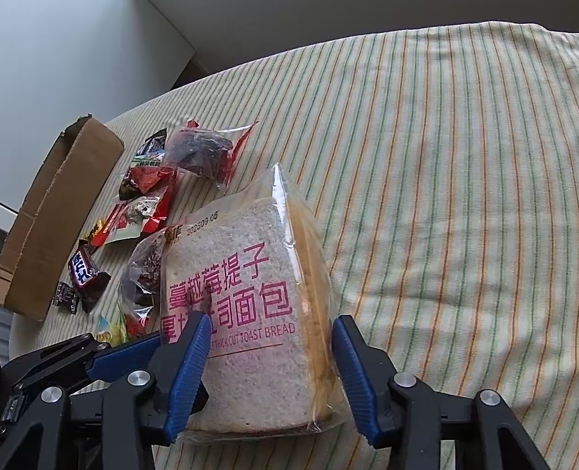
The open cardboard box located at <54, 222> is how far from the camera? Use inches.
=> 10.4 in
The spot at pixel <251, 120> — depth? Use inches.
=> 9.3 in
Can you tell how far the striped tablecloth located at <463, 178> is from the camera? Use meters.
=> 0.141 m
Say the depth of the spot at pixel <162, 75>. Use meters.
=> 0.657 m
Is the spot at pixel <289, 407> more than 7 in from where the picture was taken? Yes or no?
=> no
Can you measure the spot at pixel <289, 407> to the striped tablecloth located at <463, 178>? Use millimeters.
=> 137 mm
